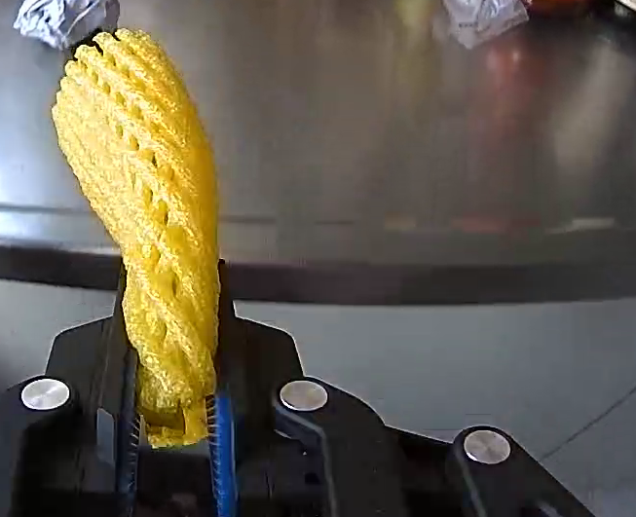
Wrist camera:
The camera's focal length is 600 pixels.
measured distance the surface at [262, 430] to the surface at [31, 155] = 24.5 cm.
camera-to-surface at [325, 148] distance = 28.2 cm.
the surface at [31, 155] or the surface at [410, 41] farther away = The surface at [410, 41].
